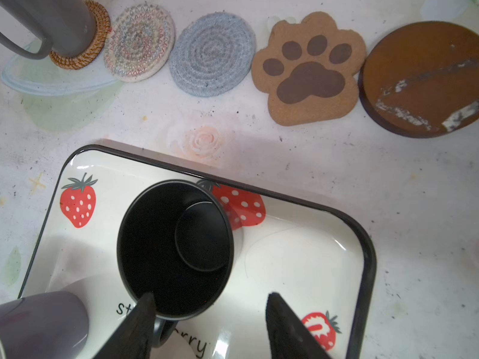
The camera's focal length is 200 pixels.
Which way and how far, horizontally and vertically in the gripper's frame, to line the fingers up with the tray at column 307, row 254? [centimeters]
right 9.7cm, then down 5.6cm
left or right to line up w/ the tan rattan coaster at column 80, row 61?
left
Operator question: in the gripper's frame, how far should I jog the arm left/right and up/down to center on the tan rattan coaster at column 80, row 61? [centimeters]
left 18.5cm, then up 11.0cm
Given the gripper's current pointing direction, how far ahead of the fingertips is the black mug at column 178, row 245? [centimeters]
around 11.2cm
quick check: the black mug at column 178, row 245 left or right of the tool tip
left
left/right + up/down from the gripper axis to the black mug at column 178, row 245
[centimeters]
left 3.3cm, then down 6.5cm
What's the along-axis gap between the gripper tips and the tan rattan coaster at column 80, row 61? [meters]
around 0.282m
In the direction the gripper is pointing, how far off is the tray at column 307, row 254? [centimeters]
around 8.8cm
